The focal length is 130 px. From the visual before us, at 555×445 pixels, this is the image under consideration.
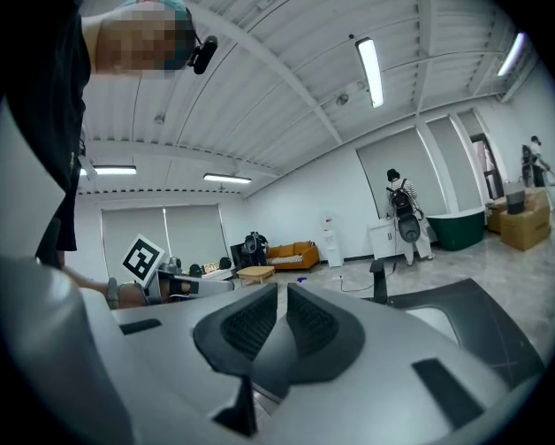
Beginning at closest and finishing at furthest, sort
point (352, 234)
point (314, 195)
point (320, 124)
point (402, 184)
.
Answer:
1. point (402, 184)
2. point (320, 124)
3. point (352, 234)
4. point (314, 195)

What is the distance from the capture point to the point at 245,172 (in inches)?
136.66

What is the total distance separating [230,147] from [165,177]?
1.697 m

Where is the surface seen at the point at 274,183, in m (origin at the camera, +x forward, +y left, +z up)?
(4.034, 0.099, 1.200)

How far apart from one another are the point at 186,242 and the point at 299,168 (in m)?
3.850

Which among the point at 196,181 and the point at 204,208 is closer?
the point at 196,181

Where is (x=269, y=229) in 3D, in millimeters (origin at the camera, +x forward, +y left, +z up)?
(4286, 240, -227)

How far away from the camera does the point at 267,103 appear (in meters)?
1.478

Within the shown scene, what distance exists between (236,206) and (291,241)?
2.322m

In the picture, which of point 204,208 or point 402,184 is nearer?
point 402,184

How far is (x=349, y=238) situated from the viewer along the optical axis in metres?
2.815

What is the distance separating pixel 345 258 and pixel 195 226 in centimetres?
426.6

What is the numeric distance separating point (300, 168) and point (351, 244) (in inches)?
92.18

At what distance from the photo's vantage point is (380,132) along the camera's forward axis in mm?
2097

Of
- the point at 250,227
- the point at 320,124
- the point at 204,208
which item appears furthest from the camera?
the point at 250,227

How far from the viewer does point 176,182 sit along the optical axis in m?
2.841

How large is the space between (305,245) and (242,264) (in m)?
1.976

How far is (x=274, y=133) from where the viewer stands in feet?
7.048

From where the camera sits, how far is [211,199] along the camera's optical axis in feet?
13.501

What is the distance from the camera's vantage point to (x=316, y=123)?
2.056 meters

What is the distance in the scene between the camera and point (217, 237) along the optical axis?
4158 millimetres

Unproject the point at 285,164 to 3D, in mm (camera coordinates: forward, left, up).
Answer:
(3483, -222, 1599)

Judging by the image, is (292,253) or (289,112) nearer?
(289,112)
